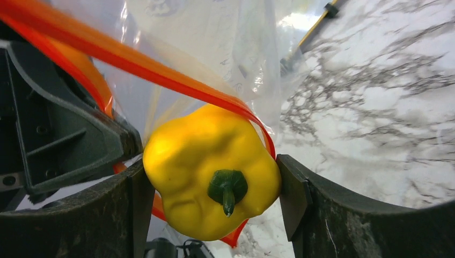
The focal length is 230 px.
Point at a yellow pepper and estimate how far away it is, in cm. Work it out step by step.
Location: (212, 171)
Edges: (184, 116), (238, 225)
Apparent span = sqrt((238 - 184)^2 + (225 - 116)^2) = 122 px
Real span: about 6.3 cm
Distance from the camera = focal length * real span / apparent span = 230 * 6.3 / 122 = 11.9 cm
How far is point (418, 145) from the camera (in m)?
0.270
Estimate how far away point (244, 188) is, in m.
0.113
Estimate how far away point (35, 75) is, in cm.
14.5
